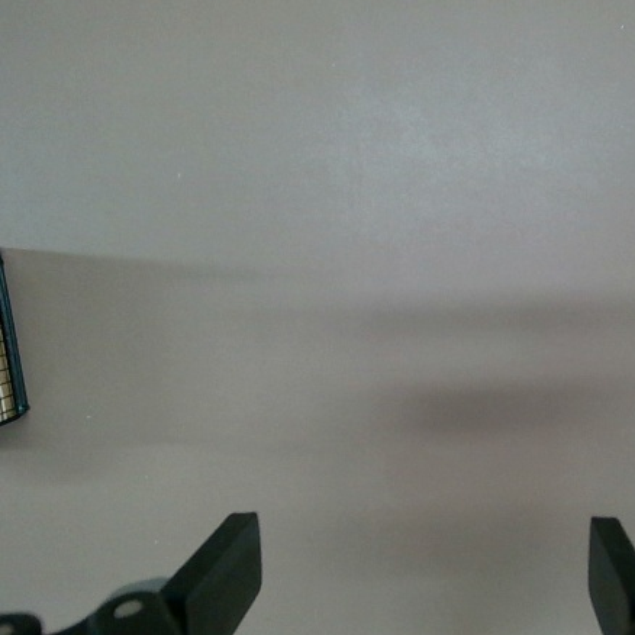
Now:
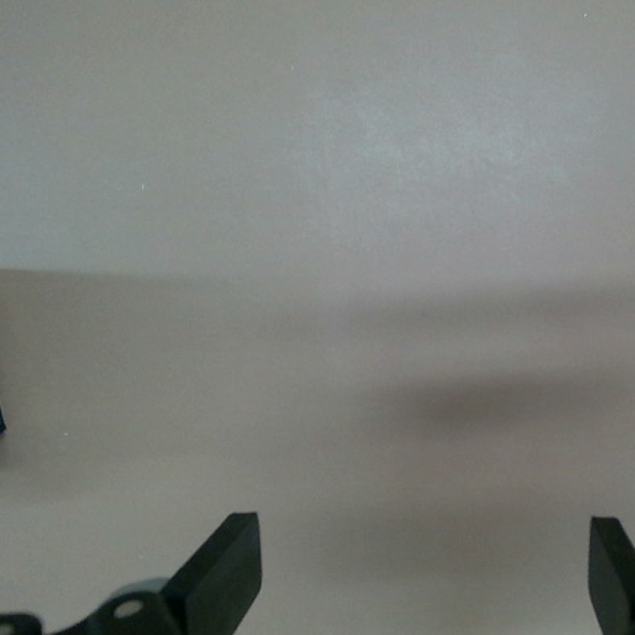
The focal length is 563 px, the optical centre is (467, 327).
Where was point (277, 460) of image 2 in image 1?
[296, 451]
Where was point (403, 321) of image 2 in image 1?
[429, 318]
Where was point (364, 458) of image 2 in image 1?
[383, 454]
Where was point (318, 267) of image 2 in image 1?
[347, 262]
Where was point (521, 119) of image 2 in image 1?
[555, 126]
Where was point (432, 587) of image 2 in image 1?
[444, 585]
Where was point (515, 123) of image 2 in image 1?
[549, 129]
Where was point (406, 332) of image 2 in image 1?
[431, 330]
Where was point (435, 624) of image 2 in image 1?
[444, 622]
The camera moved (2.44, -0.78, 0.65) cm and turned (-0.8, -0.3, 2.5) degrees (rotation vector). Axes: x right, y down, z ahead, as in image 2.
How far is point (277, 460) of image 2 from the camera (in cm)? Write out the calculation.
Match in image 1: (296, 451)
Lens distortion: small
Corrected for the turn = (296, 451) rotated by (0.8, 0.3, -2.5) degrees = (305, 450)
Disparity in x = 305 - 277 = 28 px
Pixels from centre = 305 - 467 = -162 px
Depth = (focal length * move right - pixels from centre * move ahead) / disparity = (563 * 2.44 - (-162) * 0.65) / 28 = (1373.72 - (-105.3)) / 28 = 1479.02 / 28 = 52.8 cm
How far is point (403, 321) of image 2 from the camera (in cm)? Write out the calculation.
Match in image 1: (429, 318)
Lens distortion: small
Corrected for the turn = (429, 318) rotated by (0.8, 0.3, -2.5) degrees = (431, 312)
Disparity in x = 431 - 403 = 28 px
Pixels from centre = 431 - 467 = -36 px
Depth = (focal length * move right - pixels from centre * move ahead) / disparity = (563 * 2.44 - (-36) * 0.65) / 28 = (1373.72 - (-23.4)) / 28 = 1397.12 / 28 = 49.9 cm
